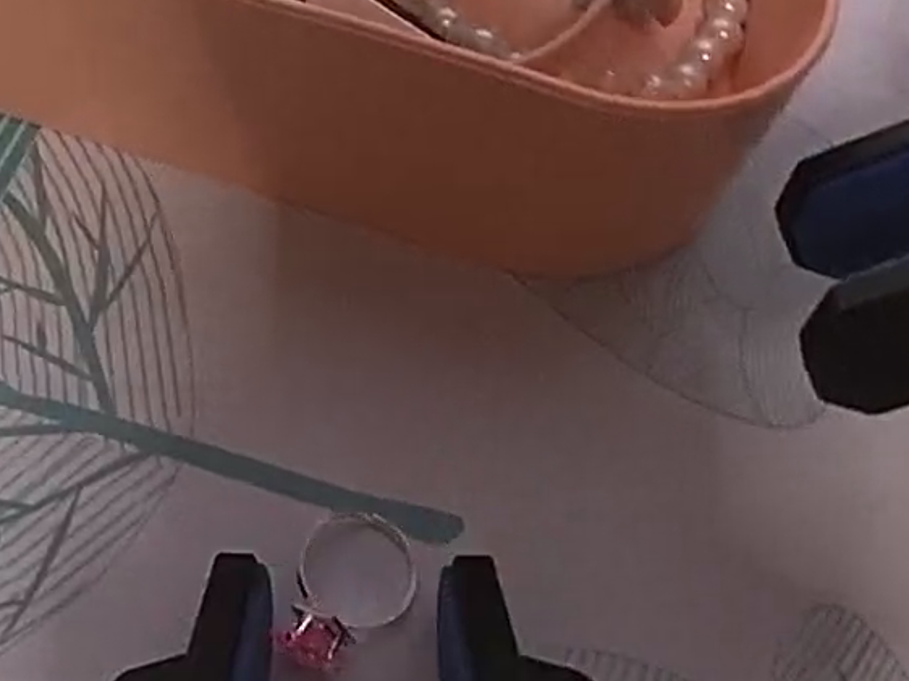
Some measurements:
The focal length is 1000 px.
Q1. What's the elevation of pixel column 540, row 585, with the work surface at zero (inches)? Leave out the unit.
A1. 0.0

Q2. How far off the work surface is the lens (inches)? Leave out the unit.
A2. 5.1

